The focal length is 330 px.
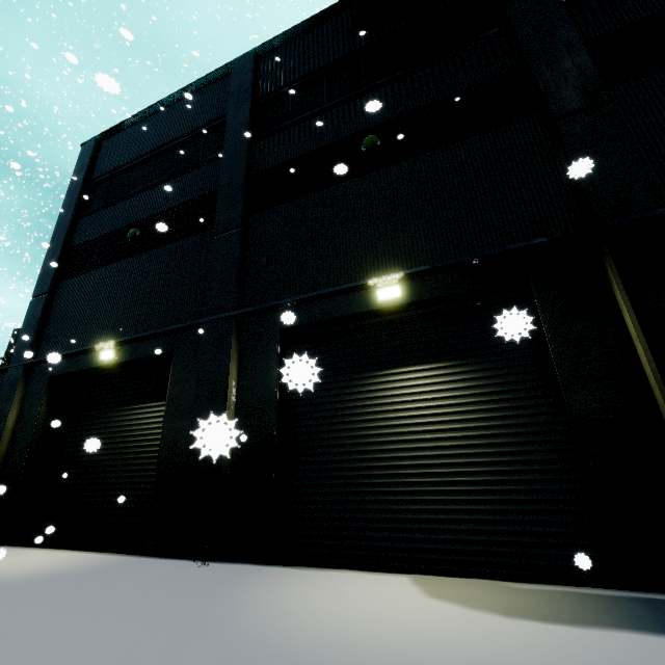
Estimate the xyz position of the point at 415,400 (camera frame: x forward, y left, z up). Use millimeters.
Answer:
(6070, -1508, -1243)

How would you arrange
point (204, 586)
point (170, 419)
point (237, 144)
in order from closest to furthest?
point (204, 586), point (170, 419), point (237, 144)

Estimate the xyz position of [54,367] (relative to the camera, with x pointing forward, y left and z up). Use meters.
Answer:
(10.16, 8.50, -1.06)

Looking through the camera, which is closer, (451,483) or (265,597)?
(265,597)

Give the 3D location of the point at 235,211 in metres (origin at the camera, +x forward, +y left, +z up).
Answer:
(8.97, 2.62, 3.27)

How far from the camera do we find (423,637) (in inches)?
121

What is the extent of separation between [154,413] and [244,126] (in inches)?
343

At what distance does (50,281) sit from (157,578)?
11123 mm

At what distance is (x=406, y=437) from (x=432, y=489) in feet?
2.96

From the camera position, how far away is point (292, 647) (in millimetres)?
2977

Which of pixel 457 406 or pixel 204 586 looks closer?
pixel 204 586

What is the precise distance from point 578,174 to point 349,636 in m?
4.16

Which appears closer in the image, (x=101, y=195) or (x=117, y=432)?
(x=117, y=432)

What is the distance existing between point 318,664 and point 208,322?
21.9 ft

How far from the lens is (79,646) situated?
124 inches

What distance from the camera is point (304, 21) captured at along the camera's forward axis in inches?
423

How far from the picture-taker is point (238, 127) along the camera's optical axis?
33.7ft

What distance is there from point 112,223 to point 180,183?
305cm

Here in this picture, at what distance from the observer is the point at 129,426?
860cm

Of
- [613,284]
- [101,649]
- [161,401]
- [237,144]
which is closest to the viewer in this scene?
[101,649]

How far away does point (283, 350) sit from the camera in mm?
7359

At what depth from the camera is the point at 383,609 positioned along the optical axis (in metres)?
3.69

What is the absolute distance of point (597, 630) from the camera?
10.0 ft
